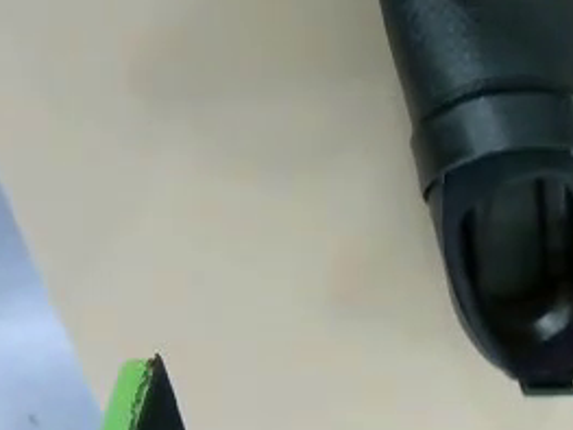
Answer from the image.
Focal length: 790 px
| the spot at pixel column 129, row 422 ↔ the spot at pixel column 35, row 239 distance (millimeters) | 323 |
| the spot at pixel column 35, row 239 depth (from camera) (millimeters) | 424 |
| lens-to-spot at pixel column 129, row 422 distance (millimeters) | 122 |
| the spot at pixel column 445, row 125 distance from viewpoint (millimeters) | 286 |
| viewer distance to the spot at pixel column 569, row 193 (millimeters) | 294 |
